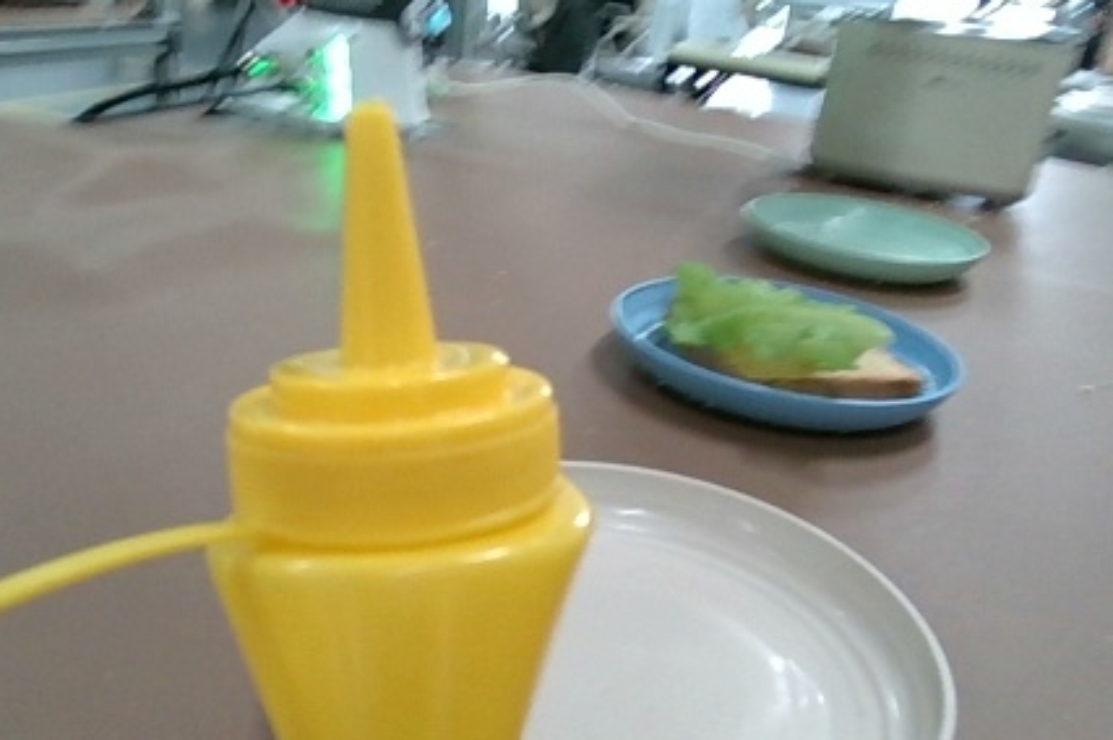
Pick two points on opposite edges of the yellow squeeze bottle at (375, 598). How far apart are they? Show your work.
Physical size: about 3.6 cm
Edges: (210, 557), (547, 641)
Size in the image = sqrt((547 - 210)^2 + (641 - 557)^2) = 347 px
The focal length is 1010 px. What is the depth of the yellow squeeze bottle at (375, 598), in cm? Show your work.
Depth = focal length * physical size / size in the image = 1010 * 3.6 / 347 = 10.5 cm
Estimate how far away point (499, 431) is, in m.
0.100
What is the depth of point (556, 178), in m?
0.987
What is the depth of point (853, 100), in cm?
114.2
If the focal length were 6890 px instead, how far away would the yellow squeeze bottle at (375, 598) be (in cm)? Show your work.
Depth = focal length * physical size / size in the image = 6890 * 3.6 / 347 = 71.5 cm
